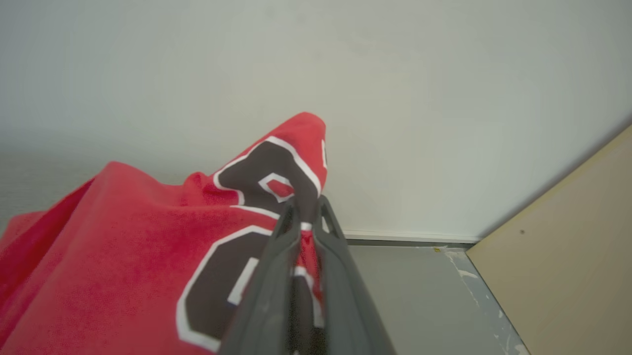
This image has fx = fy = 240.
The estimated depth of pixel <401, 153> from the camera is 47.9 cm.
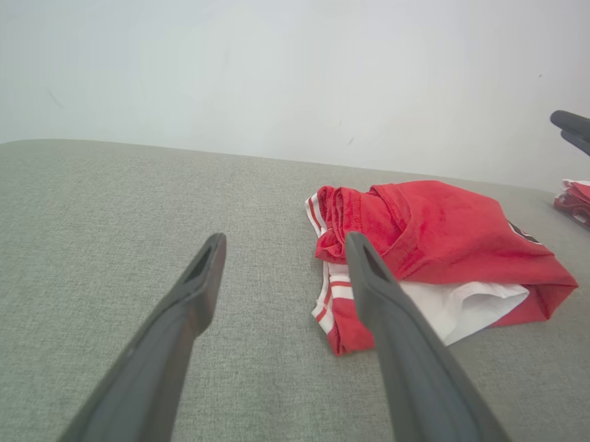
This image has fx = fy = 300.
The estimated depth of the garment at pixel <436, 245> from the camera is 23.6 cm.
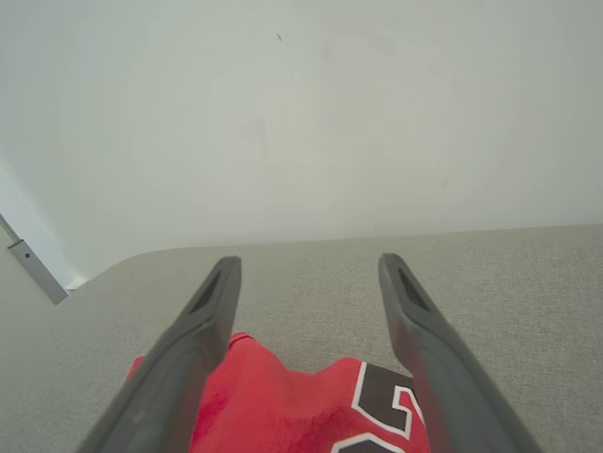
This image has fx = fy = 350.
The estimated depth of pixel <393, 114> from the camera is 48.4 cm.
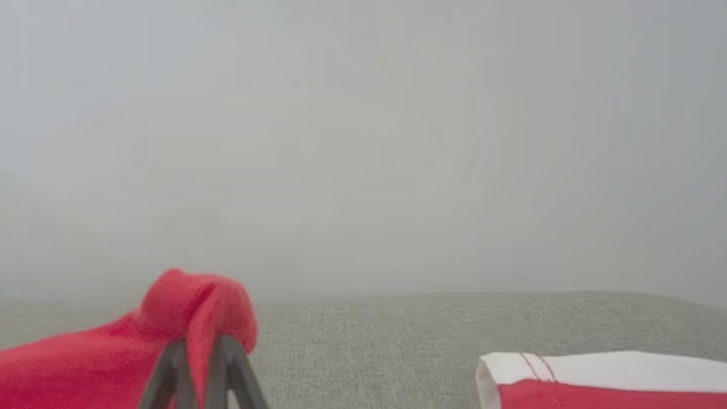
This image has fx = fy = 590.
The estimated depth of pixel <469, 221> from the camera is 45.7 cm.
